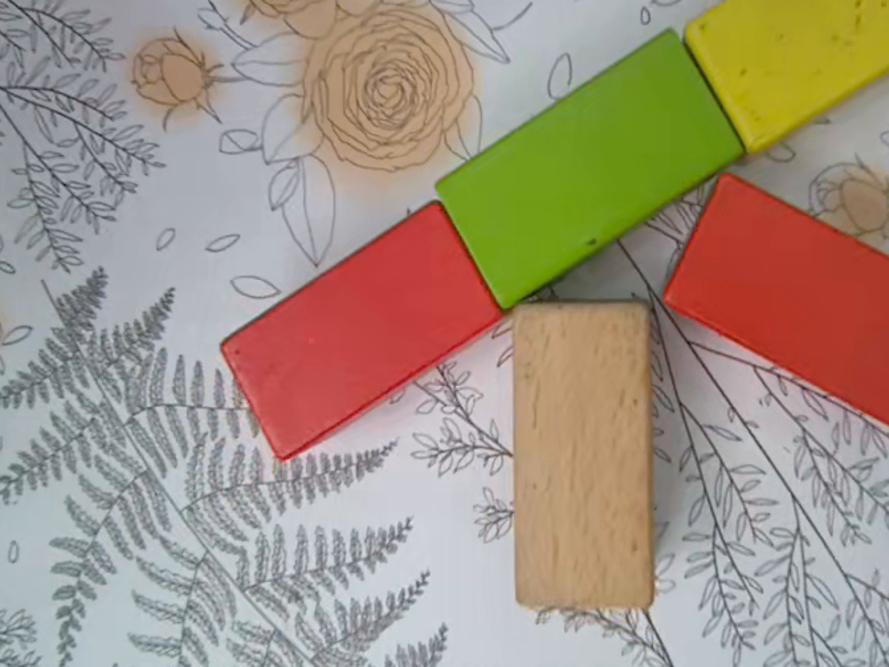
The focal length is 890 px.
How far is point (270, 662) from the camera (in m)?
0.220
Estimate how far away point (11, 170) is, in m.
0.232
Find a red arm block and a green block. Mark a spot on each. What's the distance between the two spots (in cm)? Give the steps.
Red arm block: pixel (827, 306), depth ~ 18.4 cm
Green block: pixel (632, 141), depth ~ 18.9 cm
Offset across the image ~ 5.1 cm
Depth offset = 18.9 - 18.4 = 0.5 cm
Distance = sqrt(offset across the image**2 + depth offset**2) = sqrt(5.1**2 + 0.5**2) = 5.1 cm
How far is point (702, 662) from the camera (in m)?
0.211
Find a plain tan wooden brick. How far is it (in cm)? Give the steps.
Pixel: (579, 345)
Edges: (514, 456), (651, 454)
Size in pixels = sqrt((651 - 514)**2 + (456 - 454)**2) = 137 px
Real size ~ 2.9 cm
Distance = focal length * real size / size in pixels = 890 * 2.9 / 137 = 18.8 cm
